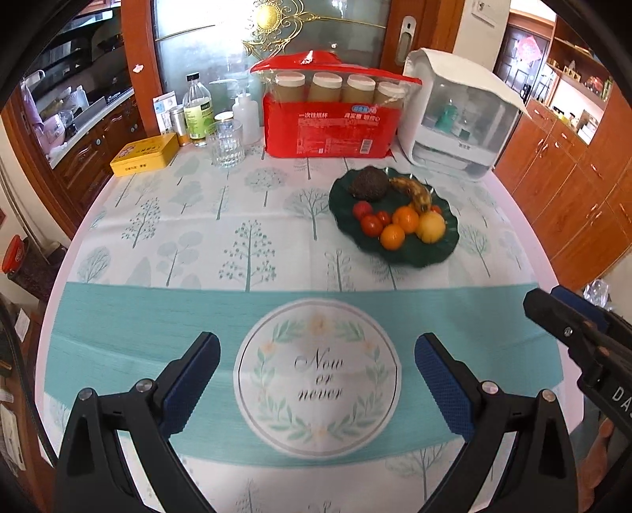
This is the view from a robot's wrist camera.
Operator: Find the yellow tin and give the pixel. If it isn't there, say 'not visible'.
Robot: (144,154)
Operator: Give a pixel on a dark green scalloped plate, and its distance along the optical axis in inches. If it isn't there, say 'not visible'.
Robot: (419,257), 14 inches
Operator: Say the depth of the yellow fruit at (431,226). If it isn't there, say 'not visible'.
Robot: 14 inches
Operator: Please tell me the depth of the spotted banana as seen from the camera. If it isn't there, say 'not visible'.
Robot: 14 inches
